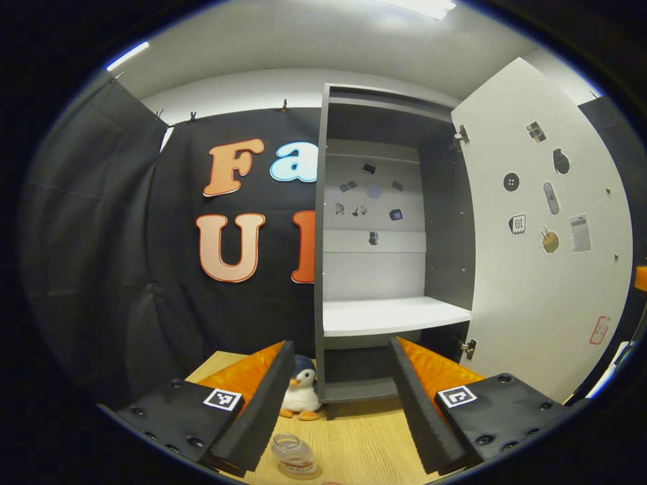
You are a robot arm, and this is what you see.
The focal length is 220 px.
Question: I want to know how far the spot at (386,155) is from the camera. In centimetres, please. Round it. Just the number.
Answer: 69

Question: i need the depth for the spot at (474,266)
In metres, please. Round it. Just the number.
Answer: 0.40

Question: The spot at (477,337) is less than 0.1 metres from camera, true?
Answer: no

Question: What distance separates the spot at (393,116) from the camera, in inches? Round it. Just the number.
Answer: 18

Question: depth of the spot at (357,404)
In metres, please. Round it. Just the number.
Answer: 0.43

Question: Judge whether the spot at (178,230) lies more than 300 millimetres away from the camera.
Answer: yes

